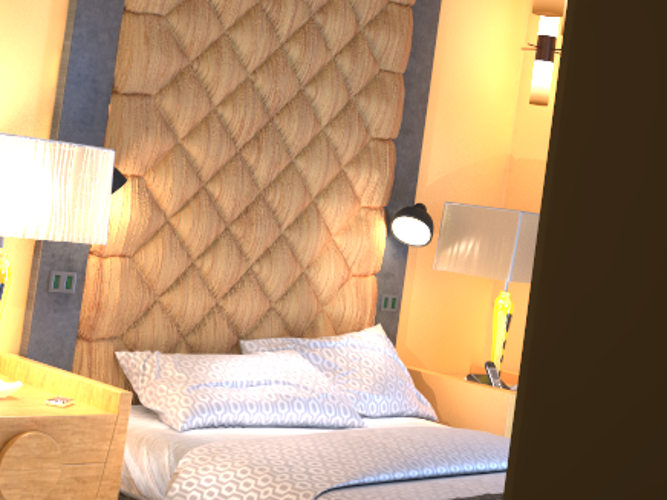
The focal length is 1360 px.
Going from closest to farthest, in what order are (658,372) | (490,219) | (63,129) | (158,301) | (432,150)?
(658,372) < (63,129) < (158,301) < (490,219) < (432,150)

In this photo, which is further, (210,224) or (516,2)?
(516,2)

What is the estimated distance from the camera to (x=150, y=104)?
4.87 m

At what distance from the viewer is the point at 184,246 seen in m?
5.09

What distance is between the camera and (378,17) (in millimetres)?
5679

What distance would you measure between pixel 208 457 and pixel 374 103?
1991mm

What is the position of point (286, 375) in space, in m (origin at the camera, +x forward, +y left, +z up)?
(5.04, 0.17, -0.46)

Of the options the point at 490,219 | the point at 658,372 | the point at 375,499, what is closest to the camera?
the point at 658,372

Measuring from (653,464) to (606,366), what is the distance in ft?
0.13

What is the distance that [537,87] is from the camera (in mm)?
6152

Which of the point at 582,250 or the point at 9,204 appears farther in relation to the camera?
the point at 9,204

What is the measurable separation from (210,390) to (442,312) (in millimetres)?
1857

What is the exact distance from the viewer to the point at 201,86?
16.5 ft

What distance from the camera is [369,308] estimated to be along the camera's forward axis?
5.80 metres

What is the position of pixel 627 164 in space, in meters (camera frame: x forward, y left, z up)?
(0.51, -0.11, 0.03)

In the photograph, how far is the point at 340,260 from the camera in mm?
5656

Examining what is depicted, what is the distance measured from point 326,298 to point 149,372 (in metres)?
1.05

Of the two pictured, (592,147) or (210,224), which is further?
(210,224)

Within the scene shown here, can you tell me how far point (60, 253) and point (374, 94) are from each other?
162cm

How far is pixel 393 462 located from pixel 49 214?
1.30 metres

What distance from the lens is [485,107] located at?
637cm

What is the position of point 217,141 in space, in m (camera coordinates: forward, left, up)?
(5.09, 0.44, 0.41)

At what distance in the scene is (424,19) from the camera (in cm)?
591
